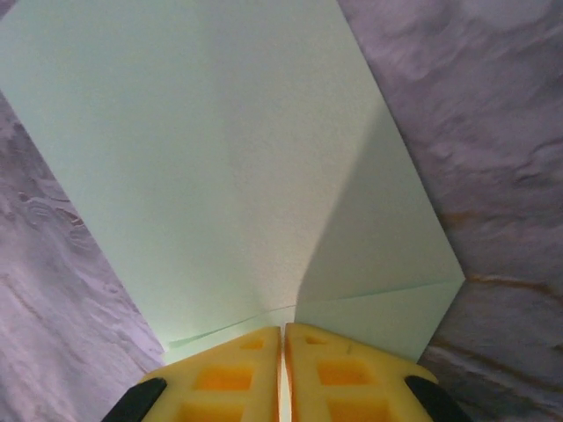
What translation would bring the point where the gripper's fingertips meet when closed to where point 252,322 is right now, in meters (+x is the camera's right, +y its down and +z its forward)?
(-0.010, -0.004, 0.004)

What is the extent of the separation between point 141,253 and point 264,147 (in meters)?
0.070

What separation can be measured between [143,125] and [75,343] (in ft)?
0.592

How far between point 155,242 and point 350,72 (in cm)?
8.3

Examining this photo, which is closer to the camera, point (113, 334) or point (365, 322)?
point (365, 322)

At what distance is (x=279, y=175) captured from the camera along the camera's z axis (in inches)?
3.02

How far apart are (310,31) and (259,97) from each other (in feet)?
0.056

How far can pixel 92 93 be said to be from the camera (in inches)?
4.26

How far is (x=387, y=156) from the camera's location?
62 millimetres

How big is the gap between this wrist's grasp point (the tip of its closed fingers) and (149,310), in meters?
0.064

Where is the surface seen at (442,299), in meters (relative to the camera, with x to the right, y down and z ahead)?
(0.030, 0.017, 0.065)

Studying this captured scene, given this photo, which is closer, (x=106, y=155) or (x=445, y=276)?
(x=445, y=276)

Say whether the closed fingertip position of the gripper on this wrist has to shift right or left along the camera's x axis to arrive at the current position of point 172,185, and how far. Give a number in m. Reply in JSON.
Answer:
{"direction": "left", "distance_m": 0.032}

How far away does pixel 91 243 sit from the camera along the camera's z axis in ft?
0.498

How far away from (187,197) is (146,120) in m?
0.025

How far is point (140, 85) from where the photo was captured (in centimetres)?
9.3

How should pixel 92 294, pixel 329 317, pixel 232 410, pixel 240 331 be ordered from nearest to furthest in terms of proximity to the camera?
pixel 232 410 < pixel 329 317 < pixel 240 331 < pixel 92 294

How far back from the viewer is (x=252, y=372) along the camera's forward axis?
0.070 metres

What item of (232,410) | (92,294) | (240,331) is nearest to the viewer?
(232,410)

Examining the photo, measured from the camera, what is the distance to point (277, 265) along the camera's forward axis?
0.280 feet

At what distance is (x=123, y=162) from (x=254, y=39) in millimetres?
63

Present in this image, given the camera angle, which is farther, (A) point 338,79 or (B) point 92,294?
(B) point 92,294

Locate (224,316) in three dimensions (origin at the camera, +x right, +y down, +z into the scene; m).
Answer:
(-0.018, 0.032, 0.104)

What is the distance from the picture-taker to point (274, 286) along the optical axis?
0.290ft

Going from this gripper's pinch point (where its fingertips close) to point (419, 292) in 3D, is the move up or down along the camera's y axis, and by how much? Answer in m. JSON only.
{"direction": "up", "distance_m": 0.020}

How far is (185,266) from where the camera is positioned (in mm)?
107

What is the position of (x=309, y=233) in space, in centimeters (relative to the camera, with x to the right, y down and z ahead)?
(0.6, 0.5, 7.7)
